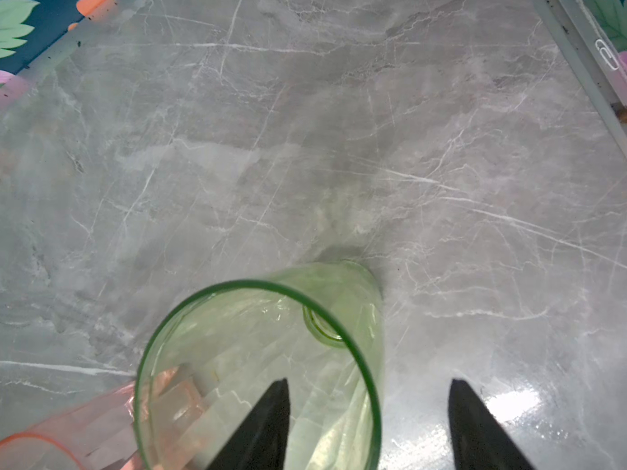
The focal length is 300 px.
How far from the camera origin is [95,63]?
294mm

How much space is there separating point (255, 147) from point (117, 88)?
0.450ft

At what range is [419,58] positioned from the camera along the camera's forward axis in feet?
0.698

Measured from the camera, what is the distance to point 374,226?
22.7 centimetres

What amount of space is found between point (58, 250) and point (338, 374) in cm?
27.0

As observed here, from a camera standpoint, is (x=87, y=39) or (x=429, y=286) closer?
(x=429, y=286)

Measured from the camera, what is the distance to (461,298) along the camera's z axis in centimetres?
21.0

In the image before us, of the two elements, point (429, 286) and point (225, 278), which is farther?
point (225, 278)

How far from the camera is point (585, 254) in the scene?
0.185 metres

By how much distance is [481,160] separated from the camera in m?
0.203

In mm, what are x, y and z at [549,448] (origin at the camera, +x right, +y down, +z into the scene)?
(167, 142, 196)

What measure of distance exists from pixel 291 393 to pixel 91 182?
24.4cm

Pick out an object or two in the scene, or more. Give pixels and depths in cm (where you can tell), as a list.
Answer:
- marble tabletop (514, 404): 20.2 cm
- green tumbler (348, 289)

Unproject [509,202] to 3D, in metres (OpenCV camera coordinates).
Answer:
(0.141, -0.022, 0.198)

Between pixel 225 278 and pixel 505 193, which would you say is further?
pixel 225 278

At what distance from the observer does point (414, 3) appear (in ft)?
0.697

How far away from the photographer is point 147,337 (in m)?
0.289

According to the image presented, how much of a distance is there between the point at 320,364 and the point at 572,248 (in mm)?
200
